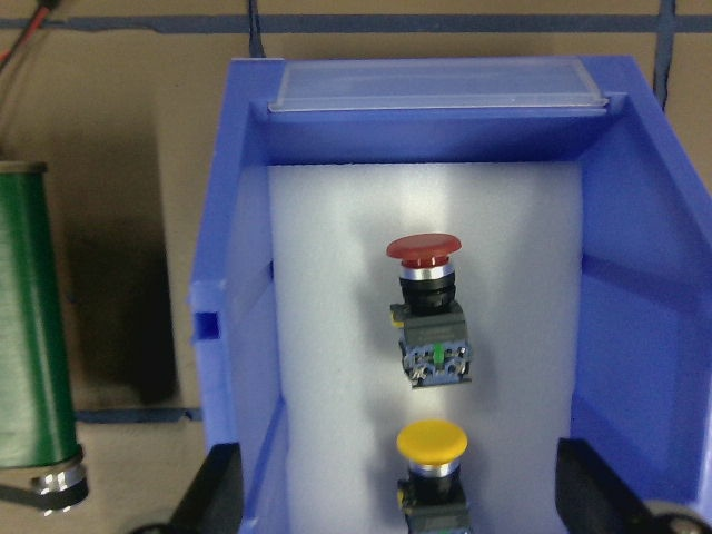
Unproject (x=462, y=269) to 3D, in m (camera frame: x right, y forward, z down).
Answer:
(0.056, 0.291, 0.003)

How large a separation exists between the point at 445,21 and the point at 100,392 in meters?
0.313

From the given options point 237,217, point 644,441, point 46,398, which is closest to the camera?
point 237,217

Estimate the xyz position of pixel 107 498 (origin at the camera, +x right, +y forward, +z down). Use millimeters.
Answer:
(-174, 348, 160)

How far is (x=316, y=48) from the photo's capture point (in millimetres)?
297

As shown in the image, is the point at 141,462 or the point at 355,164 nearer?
the point at 355,164

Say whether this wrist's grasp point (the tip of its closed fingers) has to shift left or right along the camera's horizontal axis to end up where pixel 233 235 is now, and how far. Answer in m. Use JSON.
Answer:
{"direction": "left", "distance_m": 0.060}

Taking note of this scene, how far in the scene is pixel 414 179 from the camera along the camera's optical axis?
281mm

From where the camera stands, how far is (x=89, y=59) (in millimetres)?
297

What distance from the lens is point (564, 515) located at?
14.1 centimetres

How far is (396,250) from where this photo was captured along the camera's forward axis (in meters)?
0.260

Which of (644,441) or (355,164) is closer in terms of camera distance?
(644,441)

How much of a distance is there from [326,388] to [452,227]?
0.388ft

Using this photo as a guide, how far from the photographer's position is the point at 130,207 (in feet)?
1.024

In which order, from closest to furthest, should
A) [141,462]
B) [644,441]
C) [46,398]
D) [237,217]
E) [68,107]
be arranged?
1. [237,217]
2. [644,441]
3. [46,398]
4. [68,107]
5. [141,462]

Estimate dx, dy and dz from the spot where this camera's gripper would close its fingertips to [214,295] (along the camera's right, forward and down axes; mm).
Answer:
(-63, 21, -49)

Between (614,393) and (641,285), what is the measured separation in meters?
0.061

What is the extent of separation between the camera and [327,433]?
306 mm

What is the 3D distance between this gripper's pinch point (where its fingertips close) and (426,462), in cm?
12.8

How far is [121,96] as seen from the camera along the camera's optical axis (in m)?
0.301

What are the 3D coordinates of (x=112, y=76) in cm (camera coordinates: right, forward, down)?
(-14.5, 29.9, -10.9)

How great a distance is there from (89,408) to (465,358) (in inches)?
9.65

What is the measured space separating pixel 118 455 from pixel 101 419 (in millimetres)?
28

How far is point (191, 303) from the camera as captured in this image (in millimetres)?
181

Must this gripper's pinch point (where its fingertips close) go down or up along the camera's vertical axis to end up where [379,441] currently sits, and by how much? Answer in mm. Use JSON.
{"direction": "down", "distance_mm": 46}

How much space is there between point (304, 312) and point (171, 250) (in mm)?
95

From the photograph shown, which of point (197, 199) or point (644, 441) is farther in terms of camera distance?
point (197, 199)
